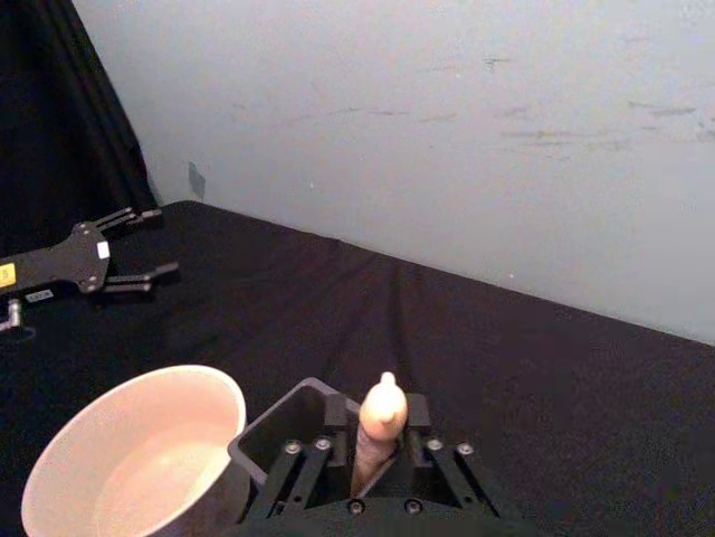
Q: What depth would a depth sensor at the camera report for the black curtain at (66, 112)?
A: 0.86 m
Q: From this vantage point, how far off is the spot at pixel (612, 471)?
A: 0.27 m
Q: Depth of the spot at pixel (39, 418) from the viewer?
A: 0.40 m
